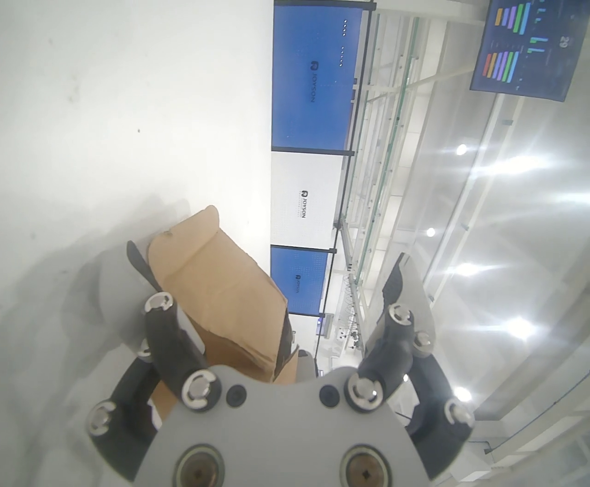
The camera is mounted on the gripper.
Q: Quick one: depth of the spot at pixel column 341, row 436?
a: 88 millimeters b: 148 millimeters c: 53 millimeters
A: c
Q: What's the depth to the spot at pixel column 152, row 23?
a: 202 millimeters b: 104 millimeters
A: b
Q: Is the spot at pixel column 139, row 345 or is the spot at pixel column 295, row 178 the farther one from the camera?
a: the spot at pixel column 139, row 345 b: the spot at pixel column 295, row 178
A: b
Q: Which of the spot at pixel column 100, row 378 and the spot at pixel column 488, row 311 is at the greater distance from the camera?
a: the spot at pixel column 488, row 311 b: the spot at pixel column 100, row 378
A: a
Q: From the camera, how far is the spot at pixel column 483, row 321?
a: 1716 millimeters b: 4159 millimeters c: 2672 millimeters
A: b
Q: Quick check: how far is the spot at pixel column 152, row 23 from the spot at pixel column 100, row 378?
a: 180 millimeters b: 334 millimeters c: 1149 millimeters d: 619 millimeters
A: a
